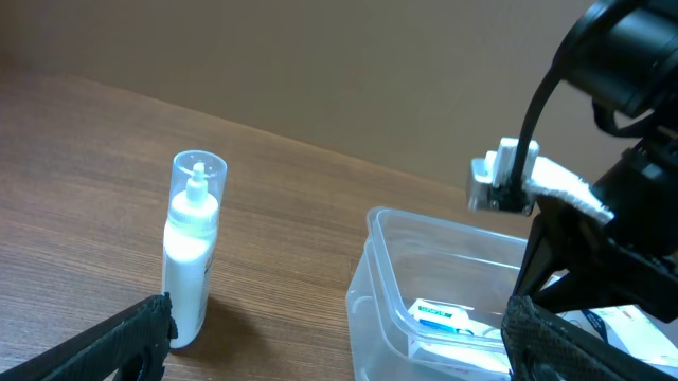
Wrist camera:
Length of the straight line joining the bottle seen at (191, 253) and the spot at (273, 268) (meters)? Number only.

0.145

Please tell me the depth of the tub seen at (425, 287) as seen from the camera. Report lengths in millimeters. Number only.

355

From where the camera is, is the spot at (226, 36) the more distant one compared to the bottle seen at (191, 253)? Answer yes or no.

yes

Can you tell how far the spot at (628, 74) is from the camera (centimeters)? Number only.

19.0

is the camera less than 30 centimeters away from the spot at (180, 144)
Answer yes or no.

no

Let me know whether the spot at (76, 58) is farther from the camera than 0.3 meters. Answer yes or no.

yes

